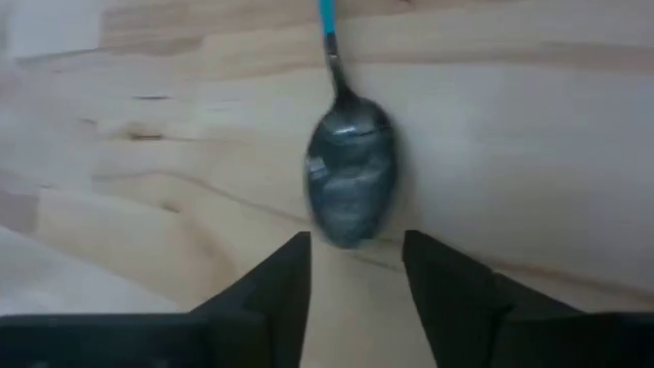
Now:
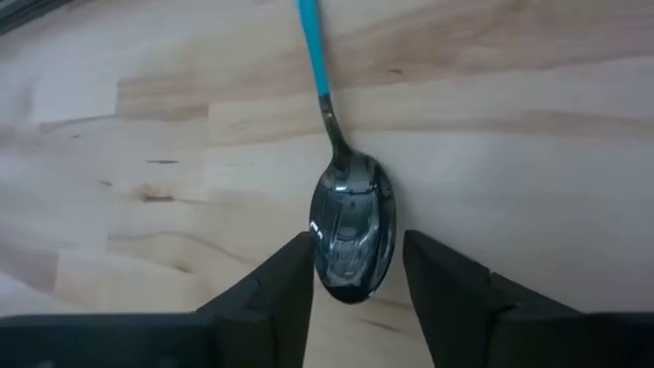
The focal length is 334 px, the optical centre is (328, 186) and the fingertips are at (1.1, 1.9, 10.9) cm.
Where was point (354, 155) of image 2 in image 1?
[356, 101]
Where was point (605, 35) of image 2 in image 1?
out of view
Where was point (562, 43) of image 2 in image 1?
out of view
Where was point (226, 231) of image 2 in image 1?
[217, 169]
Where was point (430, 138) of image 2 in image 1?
[436, 72]
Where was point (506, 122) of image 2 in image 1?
[517, 55]
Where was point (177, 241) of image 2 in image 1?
[164, 181]
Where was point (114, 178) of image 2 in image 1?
[99, 116]
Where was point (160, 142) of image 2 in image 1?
[149, 77]
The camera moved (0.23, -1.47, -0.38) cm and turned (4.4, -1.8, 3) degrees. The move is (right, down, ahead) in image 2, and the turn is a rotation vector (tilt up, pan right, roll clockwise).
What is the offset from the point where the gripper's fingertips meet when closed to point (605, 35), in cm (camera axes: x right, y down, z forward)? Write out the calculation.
Same point in image 1: out of view, so can't triangulate
Estimated depth ≈ 9.1 cm
Right of the camera = (x - centre x) × depth / focal length = (605 - 328) × 9.1 / 334 = 7.5 cm
Down from the camera = (y - centre y) × depth / focal length = (35 - 186) × 9.1 / 334 = -4.1 cm
Offset = (right, down, depth) - fingertips = (7.5, -4.1, 9.1) - (1.1, 1.9, 10.9) = (6.4, -6.0, -1.8) cm
If I closed now, would that point be between the fingertips? no
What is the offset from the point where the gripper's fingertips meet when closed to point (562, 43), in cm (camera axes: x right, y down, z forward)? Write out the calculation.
Same point in image 1: out of view, so can't triangulate
Estimated depth ≈ 9.6 cm
Right of the camera = (x - centre x) × depth / focal length = (562 - 328) × 9.6 / 334 = 6.7 cm
Down from the camera = (y - centre y) × depth / focal length = (43 - 186) × 9.6 / 334 = -4.1 cm
Offset = (right, down, depth) - fingertips = (6.7, -4.1, 9.6) - (1.1, 1.9, 10.9) = (5.6, -6.0, -1.3) cm
If I closed now, would that point be between the fingertips? no
